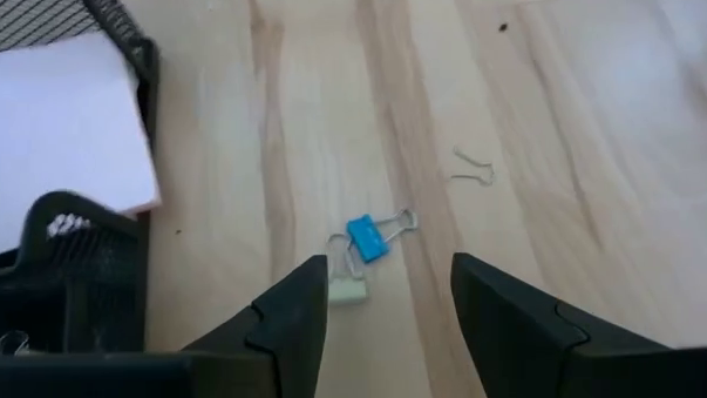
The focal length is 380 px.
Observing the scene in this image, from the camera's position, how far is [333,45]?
0.17 metres

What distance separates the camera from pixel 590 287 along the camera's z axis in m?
0.13

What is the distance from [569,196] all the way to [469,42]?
0.257ft

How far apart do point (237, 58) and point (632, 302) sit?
0.590ft

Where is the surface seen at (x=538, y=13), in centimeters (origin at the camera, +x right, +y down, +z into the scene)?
(8.5, -8.5, 17.4)

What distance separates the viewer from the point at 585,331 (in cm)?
6.2

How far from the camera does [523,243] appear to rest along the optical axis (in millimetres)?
139

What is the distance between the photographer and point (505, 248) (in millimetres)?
138

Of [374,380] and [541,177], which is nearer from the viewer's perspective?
[374,380]

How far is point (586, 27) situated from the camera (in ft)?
0.56

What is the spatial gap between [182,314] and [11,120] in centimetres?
10.0

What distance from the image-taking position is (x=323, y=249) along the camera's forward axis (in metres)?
0.14

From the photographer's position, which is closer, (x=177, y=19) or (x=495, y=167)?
(x=495, y=167)

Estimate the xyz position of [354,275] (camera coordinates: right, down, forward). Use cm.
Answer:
(0.0, 2.7, 13.4)

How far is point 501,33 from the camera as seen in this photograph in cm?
16.9

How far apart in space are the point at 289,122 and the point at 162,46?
6.9cm

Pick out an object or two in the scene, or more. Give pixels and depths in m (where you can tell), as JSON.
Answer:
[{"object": "wire paper clip", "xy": [485, 164]}, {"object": "blue clip", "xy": [368, 237], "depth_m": 0.137}]
